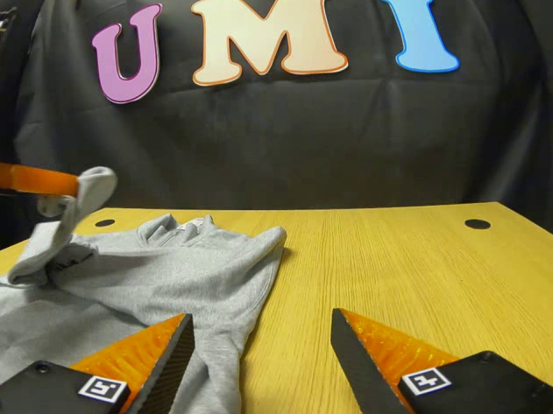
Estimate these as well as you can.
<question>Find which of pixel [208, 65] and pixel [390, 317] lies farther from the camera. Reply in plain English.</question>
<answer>I'd go with pixel [208, 65].</answer>
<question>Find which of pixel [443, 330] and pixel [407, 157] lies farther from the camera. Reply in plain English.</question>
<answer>I'd go with pixel [407, 157].</answer>
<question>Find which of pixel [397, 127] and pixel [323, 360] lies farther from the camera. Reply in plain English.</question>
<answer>I'd go with pixel [397, 127].</answer>
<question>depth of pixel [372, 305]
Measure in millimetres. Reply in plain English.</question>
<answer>That's 288 mm.</answer>
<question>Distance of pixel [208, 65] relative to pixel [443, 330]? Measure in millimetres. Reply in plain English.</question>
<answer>~727 mm</answer>
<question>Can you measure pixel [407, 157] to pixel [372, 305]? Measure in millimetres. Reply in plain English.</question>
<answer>Around 442 mm.</answer>
